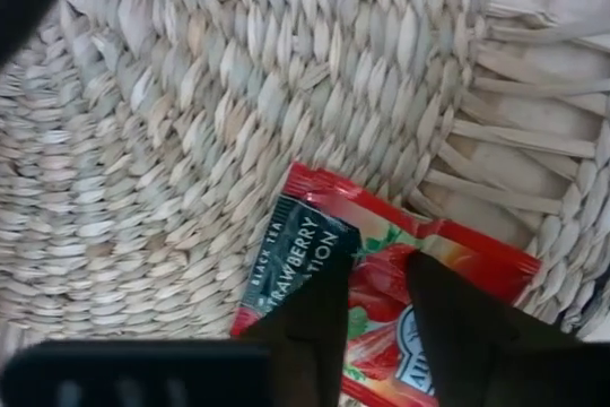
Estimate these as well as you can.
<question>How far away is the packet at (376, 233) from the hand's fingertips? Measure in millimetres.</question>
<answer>16 millimetres.</answer>
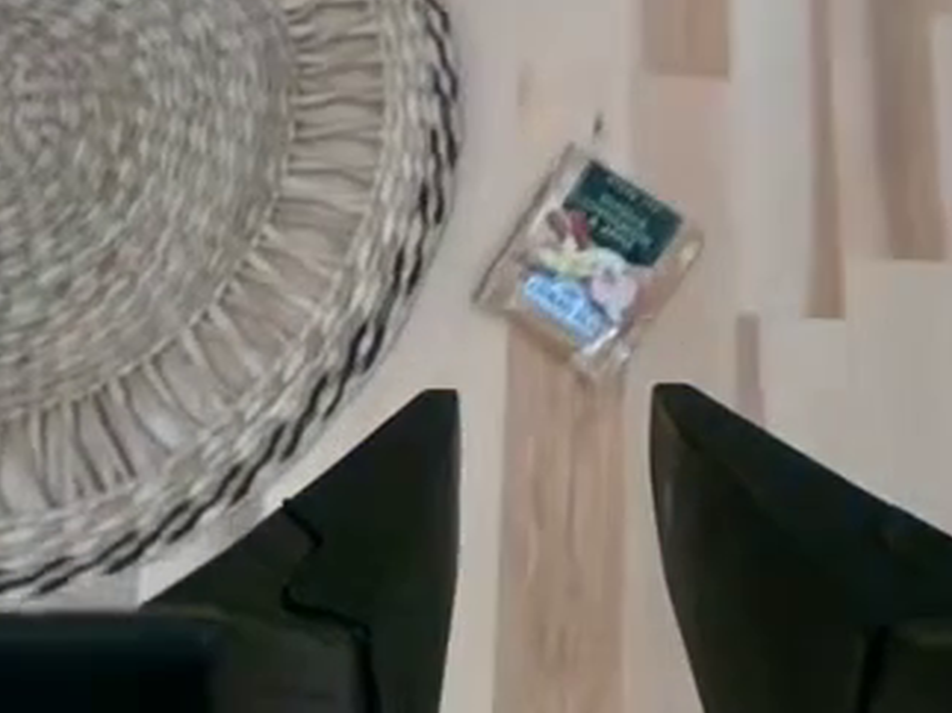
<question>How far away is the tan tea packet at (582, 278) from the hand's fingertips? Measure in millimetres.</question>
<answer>267 millimetres.</answer>
